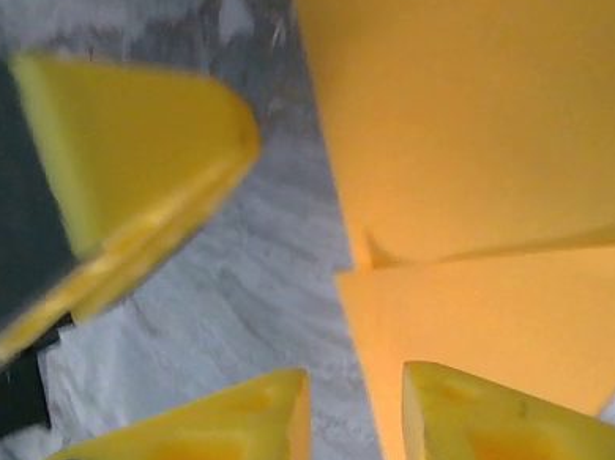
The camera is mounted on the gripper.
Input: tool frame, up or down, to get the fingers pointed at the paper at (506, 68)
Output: up
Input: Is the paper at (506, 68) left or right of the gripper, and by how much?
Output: right by 3 centimetres
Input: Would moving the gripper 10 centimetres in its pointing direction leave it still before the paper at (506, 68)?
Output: no
